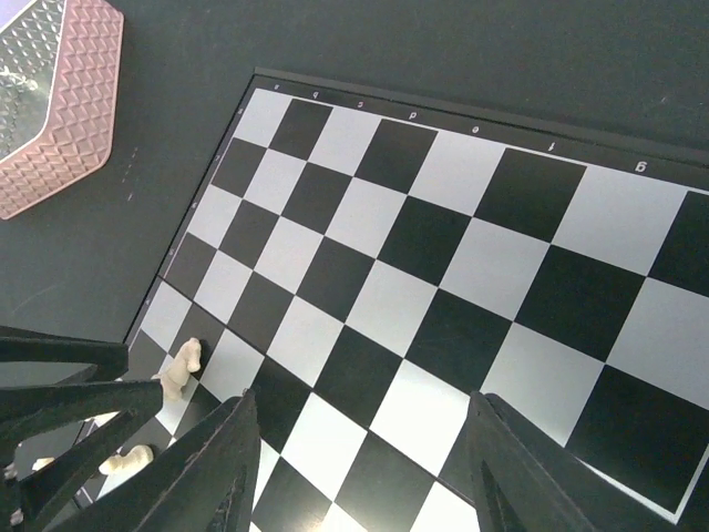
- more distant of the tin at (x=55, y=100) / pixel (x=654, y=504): the tin at (x=55, y=100)
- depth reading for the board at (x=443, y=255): 17.6 cm
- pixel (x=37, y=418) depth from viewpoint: 14.5 cm
